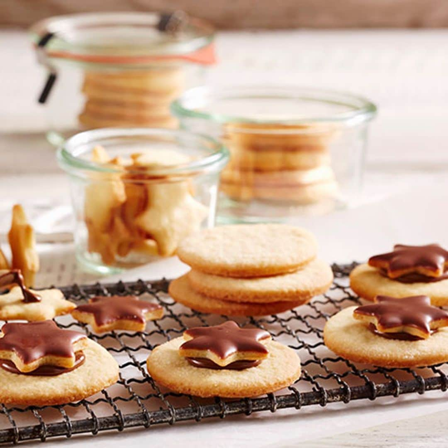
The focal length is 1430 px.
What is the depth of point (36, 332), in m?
0.570
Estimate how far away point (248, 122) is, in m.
0.782
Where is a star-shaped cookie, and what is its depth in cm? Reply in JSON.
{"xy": [117, 312], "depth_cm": 62.1}
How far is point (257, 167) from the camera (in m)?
0.789
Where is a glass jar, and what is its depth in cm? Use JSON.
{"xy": [282, 147], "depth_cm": 78.4}
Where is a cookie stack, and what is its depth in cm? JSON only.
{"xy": [249, 269], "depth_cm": 63.2}
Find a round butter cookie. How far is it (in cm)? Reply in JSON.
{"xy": [223, 379], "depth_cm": 55.5}
